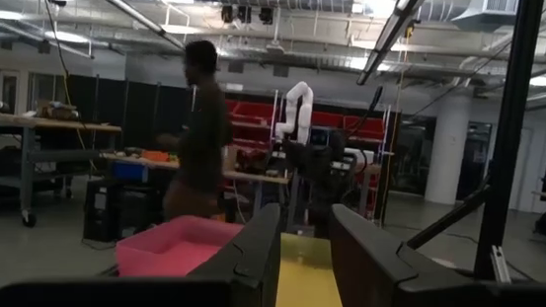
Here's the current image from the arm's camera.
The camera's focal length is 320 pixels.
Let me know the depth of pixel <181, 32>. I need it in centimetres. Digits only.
426.0
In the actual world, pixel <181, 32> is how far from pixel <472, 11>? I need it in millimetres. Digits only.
3315
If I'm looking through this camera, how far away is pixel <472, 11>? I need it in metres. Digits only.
2.687
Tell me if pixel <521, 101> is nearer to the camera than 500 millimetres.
No
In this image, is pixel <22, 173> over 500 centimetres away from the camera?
No
